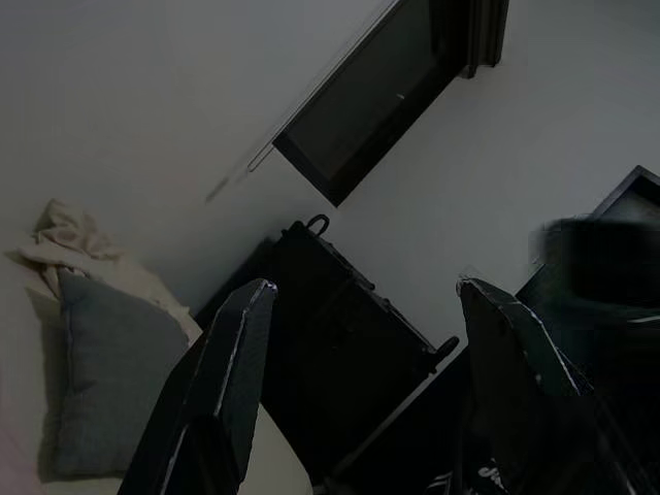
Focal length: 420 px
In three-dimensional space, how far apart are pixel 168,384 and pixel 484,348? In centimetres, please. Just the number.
6.8

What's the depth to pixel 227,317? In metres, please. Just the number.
0.086

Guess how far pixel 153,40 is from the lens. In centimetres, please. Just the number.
90.5

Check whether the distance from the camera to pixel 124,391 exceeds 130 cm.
No

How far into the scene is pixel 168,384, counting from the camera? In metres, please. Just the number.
0.076

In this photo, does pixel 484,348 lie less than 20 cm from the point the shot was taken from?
Yes

